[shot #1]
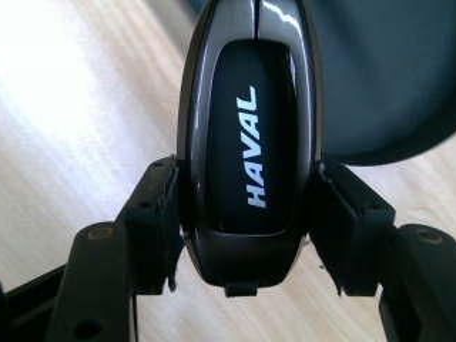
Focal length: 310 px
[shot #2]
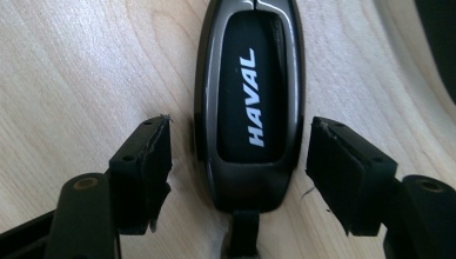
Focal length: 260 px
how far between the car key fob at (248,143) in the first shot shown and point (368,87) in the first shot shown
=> 0.14 metres
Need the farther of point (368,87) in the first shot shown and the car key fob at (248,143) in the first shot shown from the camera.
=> point (368,87) in the first shot shown
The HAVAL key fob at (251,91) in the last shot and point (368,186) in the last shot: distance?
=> 0.05 metres
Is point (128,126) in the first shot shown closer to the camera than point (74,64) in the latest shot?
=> no
